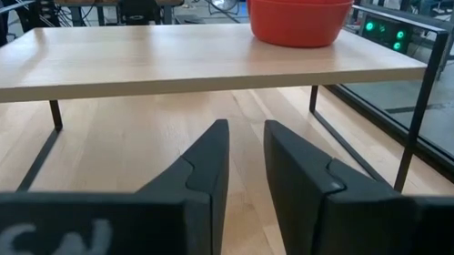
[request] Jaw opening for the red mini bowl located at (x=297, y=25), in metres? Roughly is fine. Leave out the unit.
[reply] 0.05
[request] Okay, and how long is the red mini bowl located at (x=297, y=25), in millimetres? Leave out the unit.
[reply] 101
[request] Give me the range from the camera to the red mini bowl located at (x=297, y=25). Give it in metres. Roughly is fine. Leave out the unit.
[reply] 0.31
